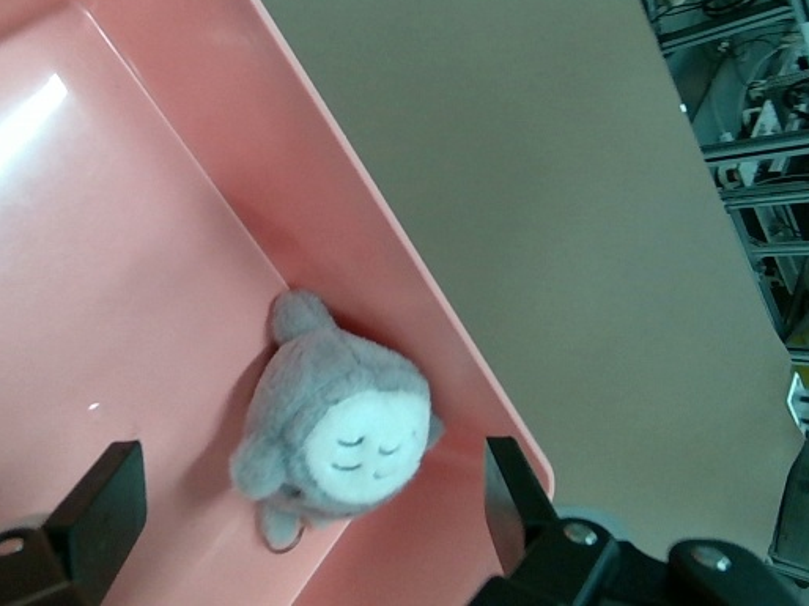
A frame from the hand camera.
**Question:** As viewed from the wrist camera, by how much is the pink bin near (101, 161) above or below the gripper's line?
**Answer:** 0.078 m up.

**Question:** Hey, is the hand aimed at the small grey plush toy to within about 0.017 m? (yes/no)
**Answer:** No.

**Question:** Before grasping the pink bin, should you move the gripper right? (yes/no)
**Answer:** No.

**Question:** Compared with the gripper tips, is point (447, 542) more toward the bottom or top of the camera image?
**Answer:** Bottom.

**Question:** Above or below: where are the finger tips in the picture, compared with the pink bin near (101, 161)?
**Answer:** Below.

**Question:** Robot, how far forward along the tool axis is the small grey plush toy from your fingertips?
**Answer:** 0.092 m.

